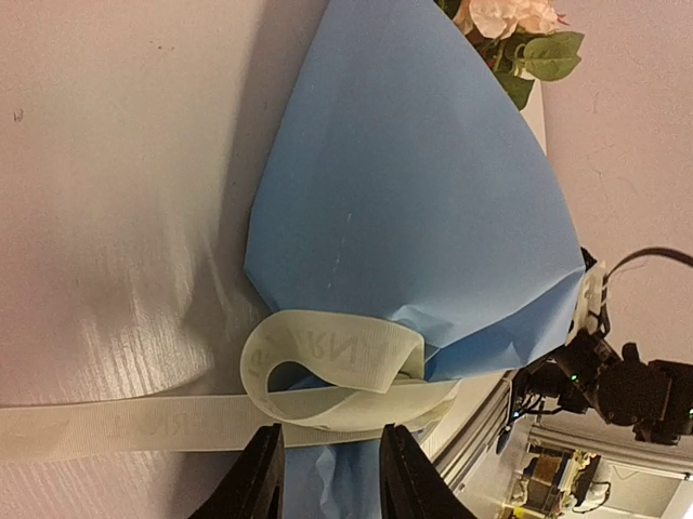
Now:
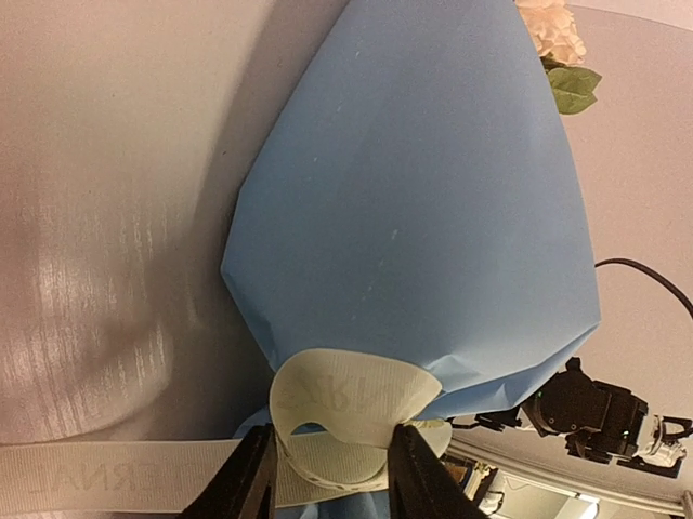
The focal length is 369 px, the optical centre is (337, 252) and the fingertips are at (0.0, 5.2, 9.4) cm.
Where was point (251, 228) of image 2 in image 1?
[259, 233]
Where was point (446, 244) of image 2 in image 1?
[392, 219]
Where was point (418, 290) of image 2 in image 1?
[376, 258]
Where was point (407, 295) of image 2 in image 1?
[369, 263]
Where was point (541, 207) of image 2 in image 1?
[481, 172]
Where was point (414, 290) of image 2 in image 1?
[373, 258]
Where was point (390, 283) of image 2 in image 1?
[352, 255]
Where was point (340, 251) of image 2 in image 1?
[316, 238]
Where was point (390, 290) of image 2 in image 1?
[355, 261]
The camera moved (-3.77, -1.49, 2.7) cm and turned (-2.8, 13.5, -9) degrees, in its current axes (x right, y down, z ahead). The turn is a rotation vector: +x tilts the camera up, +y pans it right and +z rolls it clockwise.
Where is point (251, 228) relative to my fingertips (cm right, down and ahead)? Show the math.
Match in image 1: (259, 233)
Lens distortion: small
With the camera's turn undone = (259, 233) rotated by (2.8, -13.5, 9) degrees = (167, 192)
Shift in x = 167 - 251 = -84 px
Pixels from centre = 167 - 337 = -170 px
Depth = (focal length · move right - pixels from centre · move ahead) / shift = (369 · (-3.77) - (-170) · 2.7) / (-84) = (-1391.13 - (-459)) / (-84) = -932.13 / (-84) = 11.1 cm
Right of the camera = (x - centre x) · depth / focal length = (251 - 337) · 11.1 / 369 = -2.6 cm
Down from the camera = (y - centre y) · depth / focal length = (228 - 252) · 11.1 / 369 = -0.7 cm
Offset = (right, down, depth) - fingertips = (-2.6, -0.7, 11.1) - (0.0, 5.2, 9.4) = (-2.6, -5.9, 1.7) cm
Between the fingers? no
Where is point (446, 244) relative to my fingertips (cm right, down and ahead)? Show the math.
Match in image 1: (392, 219)
Lens distortion: small
With the camera's turn undone = (392, 219) rotated by (2.8, -13.5, 9) degrees = (311, 203)
Shift in x = 311 - 446 = -135 px
Pixels from centre = 311 - 337 = -26 px
Depth = (focal length · move right - pixels from centre · move ahead) / shift = (369 · (-3.77) - (-26) · 2.7) / (-135) = (-1391.13 - (-70.2)) / (-135) = -1320.93 / (-135) = 9.8 cm
Right of the camera = (x - centre x) · depth / focal length = (446 - 337) · 9.8 / 369 = 2.9 cm
Down from the camera = (y - centre y) · depth / focal length = (244 - 252) · 9.8 / 369 = -0.2 cm
Offset = (right, down, depth) - fingertips = (2.9, -0.2, 9.8) - (0.0, 5.2, 9.4) = (2.9, -5.4, 0.4) cm
Between the fingers? no
